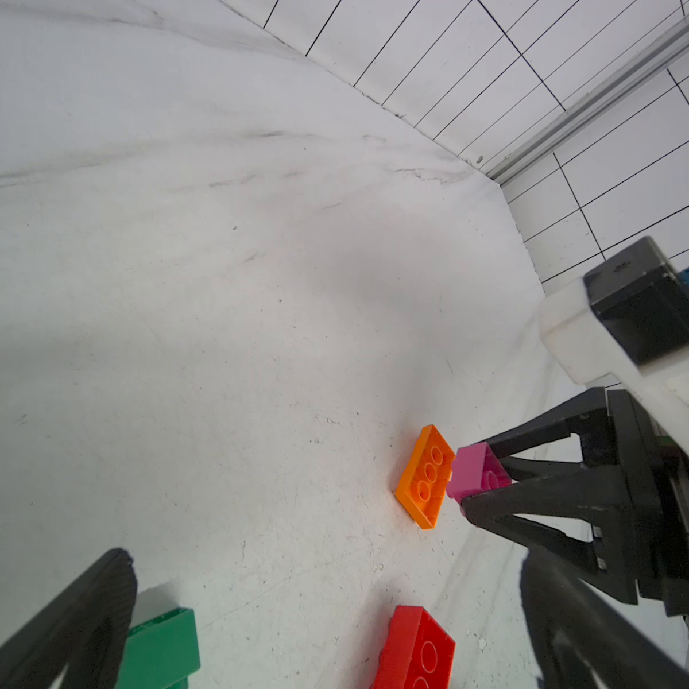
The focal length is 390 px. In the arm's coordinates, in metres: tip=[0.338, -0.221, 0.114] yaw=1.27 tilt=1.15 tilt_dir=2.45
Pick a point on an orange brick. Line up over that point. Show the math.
Orange brick: at (425, 476)
Going straight down, the gripper lands at: (171, 577)
Error right in the picture ~ 0.161 m
Error up in the picture ~ 0.058 m
Picture right, in the arm's axes = (cos(yaw), sin(yaw)) = (cos(1.27), sin(1.27)) = (0.296, 0.955)
Picture up, in the arm's axes = (-sin(yaw), cos(yaw)) = (-0.955, 0.296)
Move = error right * picture right + error up * picture up = 0.161 * (0.296, 0.955) + 0.058 * (-0.955, 0.296) = (-0.008, 0.171) m
New position = tip + move = (0.338, -0.221) + (-0.008, 0.171) = (0.330, -0.050) m
Length of the move = sqrt((-0.008)**2 + 0.171**2) = 0.171 m
Lined up before the move (within 0.02 m)? 0.171 >= 0.02, so no
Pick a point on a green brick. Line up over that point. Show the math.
Green brick: at (162, 649)
Going straight down, the gripper lands at: (171, 577)
Error right in the picture ~ -0.005 m
Error up in the picture ~ -0.021 m
Picture right, in the arm's axes = (cos(yaw), sin(yaw)) = (cos(1.27), sin(1.27)) = (0.296, 0.955)
Picture up, in the arm's axes = (-sin(yaw), cos(yaw)) = (-0.955, 0.296)
Move = error right * picture right + error up * picture up = -0.005 * (0.296, 0.955) + (-0.021) * (-0.955, 0.296) = (0.019, -0.011) m
New position = tip + move = (0.338, -0.221) + (0.019, -0.011) = (0.357, -0.232) m
Length of the move = sqrt(0.019**2 + (-0.011)**2) = 0.022 m
Lined up before the move (within 0.02 m)? 0.022 >= 0.02, so no
